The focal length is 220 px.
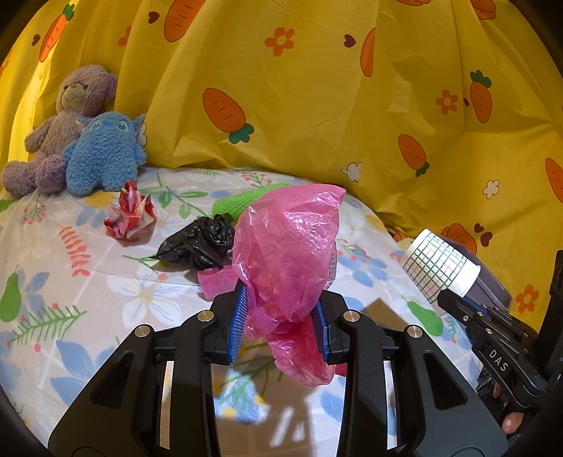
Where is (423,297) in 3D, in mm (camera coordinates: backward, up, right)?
(-298, -130, 255)

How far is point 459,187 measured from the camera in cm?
51.1

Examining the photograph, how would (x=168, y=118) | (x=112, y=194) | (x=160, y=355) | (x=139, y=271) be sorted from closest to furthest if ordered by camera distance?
(x=160, y=355) < (x=139, y=271) < (x=112, y=194) < (x=168, y=118)

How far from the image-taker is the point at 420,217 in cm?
64.9

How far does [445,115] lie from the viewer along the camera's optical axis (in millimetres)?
446

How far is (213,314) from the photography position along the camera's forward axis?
0.250ft

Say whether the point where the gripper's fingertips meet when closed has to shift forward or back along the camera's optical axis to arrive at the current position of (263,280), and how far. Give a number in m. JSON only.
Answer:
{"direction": "back", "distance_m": 0.038}

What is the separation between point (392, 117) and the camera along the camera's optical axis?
0.50 m

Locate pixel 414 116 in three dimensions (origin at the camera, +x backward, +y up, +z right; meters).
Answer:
(-0.484, 0.320, 0.405)

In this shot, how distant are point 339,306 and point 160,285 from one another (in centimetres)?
20.8

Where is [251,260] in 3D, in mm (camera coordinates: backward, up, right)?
(-95, -16, -12)

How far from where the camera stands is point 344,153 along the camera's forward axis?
0.46 m

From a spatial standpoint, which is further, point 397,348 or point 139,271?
point 139,271

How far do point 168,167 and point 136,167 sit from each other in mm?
80

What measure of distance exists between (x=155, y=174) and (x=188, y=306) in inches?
12.89

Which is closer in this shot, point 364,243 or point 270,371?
point 270,371

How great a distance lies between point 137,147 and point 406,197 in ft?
2.60

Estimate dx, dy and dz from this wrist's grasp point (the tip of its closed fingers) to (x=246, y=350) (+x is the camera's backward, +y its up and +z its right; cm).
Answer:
(-4.7, -8.6, -3.1)

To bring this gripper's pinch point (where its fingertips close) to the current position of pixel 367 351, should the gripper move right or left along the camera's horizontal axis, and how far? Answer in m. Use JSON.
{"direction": "right", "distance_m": 0.029}

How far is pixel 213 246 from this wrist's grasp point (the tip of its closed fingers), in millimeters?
117

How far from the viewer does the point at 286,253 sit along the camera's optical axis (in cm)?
8.6

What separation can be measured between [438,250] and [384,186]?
0.49 m

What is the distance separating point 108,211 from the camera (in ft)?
0.73

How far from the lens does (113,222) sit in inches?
9.21

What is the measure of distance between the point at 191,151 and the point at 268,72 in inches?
10.11

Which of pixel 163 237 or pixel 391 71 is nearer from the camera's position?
pixel 163 237

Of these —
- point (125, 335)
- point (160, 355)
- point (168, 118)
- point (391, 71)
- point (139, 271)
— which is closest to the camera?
point (160, 355)
